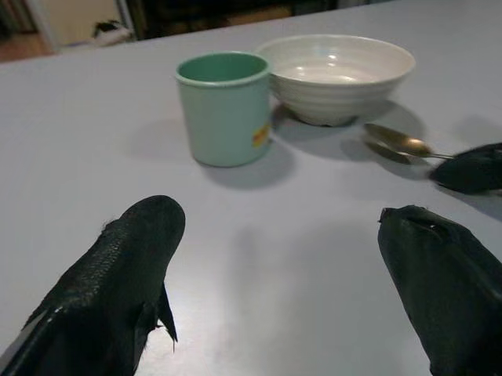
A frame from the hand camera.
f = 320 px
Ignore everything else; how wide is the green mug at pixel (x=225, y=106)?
8.1 cm

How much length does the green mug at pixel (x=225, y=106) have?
11.4 cm

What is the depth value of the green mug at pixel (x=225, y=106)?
26.5 cm

